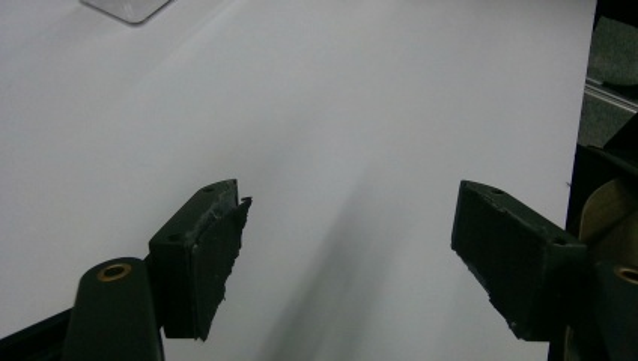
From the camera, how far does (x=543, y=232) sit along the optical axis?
70 millimetres

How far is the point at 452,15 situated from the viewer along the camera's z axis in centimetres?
27.0

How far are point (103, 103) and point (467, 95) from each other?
0.787 feet

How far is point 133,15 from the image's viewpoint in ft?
0.761

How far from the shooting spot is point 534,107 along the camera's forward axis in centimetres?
22.9

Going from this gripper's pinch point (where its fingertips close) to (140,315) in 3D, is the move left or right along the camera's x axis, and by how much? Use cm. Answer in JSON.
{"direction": "left", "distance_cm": 4.0}

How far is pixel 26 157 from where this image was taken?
7.01 inches

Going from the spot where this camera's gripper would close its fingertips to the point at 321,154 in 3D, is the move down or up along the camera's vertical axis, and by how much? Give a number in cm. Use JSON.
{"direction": "up", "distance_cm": 2.2}

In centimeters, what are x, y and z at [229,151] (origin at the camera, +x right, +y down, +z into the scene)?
(-5.2, -1.7, 19.1)

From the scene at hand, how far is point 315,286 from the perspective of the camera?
0.159 metres

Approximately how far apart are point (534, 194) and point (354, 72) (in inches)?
5.47

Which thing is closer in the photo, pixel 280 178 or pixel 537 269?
pixel 537 269

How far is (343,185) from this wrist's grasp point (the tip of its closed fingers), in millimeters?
74

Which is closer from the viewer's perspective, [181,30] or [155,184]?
[155,184]

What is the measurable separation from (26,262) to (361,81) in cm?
21.2

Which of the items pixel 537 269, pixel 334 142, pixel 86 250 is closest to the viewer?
pixel 537 269

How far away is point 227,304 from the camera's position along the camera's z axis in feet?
0.497

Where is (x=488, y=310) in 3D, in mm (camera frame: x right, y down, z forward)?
(85, 65, 160)

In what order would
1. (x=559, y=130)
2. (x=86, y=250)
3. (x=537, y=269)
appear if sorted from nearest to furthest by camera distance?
(x=537, y=269), (x=86, y=250), (x=559, y=130)

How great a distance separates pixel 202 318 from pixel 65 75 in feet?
0.710

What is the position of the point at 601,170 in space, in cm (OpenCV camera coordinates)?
(30.0, -0.9, 34.1)

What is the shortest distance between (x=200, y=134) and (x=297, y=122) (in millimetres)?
59

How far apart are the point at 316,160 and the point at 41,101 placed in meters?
0.171

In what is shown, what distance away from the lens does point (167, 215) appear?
169 mm

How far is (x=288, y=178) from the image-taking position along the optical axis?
0.186 meters

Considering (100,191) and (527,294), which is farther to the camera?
(100,191)

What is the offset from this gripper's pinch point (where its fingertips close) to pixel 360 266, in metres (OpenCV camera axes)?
(0.011, 0.038, 0.053)
